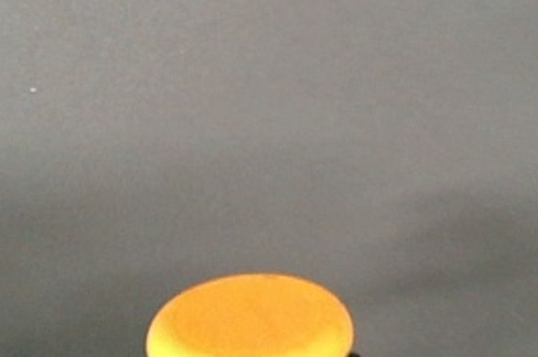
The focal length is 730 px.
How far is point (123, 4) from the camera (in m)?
0.232
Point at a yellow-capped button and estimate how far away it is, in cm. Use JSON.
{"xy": [237, 339], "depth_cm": 14.0}
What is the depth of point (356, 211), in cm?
24.4
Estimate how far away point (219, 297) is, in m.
0.153
